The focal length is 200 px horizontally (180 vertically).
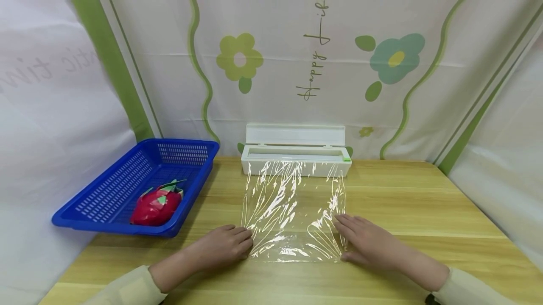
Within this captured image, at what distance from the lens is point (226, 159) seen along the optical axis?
2.348ft

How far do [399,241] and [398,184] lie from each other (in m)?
0.31

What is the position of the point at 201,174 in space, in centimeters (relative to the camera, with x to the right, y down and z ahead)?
(-19.2, 6.5, 53.3)

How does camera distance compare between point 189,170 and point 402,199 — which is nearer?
point 402,199

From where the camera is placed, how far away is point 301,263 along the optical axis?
431mm

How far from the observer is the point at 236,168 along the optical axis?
26.79 inches

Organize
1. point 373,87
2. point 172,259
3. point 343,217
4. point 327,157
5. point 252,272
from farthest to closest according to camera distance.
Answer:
1. point 327,157
2. point 373,87
3. point 343,217
4. point 252,272
5. point 172,259

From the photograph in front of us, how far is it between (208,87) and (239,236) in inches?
18.61

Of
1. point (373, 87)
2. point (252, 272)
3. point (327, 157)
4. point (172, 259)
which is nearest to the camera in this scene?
point (172, 259)

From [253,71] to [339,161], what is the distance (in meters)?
0.39

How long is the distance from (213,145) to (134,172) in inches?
9.87

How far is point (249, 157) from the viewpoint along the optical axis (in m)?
0.64

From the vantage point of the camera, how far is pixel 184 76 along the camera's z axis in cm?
57.7

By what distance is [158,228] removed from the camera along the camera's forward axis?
0.39 metres

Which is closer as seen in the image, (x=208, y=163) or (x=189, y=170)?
(x=208, y=163)

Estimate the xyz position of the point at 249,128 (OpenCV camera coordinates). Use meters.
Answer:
(-0.076, -0.094, 0.676)

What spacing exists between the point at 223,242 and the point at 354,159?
0.56 metres

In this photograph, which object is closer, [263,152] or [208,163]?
[208,163]

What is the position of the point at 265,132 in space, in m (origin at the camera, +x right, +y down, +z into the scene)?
(-0.023, -0.079, 0.677)

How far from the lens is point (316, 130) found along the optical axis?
67.1cm

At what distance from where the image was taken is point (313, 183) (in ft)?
1.87

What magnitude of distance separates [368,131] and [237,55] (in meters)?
0.50

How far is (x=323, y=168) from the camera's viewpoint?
1.940 ft
